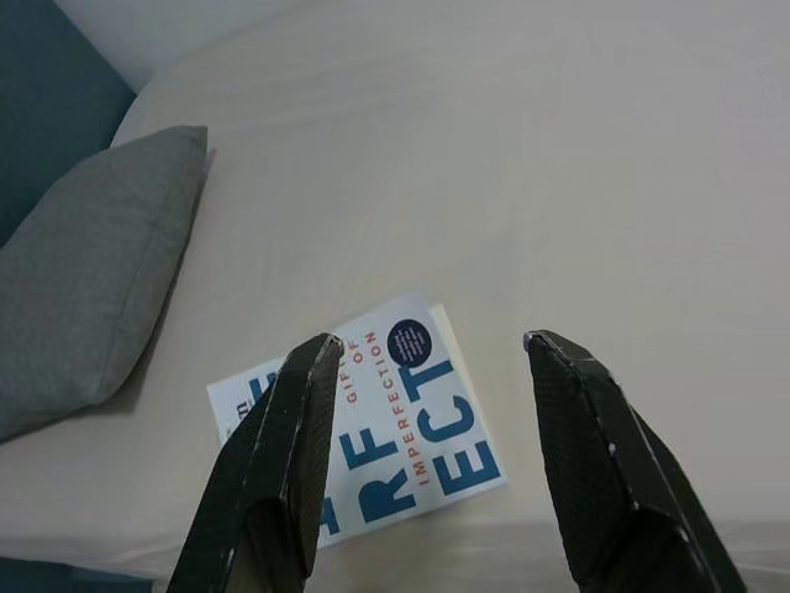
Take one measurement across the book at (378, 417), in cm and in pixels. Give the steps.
Physical size ≈ 14.7 cm
Endpoints: (344, 324), (414, 515)
Size in the image = √((414 − 344)² + (515 − 324)²) = 203 px
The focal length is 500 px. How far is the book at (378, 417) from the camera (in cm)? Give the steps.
Depth = focal length × physical size ÷ size in the image = 500 × 14.7 ÷ 203 = 36.2 cm
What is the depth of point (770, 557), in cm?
30.6
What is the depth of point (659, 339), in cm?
34.7
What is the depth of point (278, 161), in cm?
62.6
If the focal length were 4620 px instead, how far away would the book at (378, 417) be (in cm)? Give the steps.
Depth = focal length × physical size ÷ size in the image = 4620 × 14.7 ÷ 203 = 334.6 cm
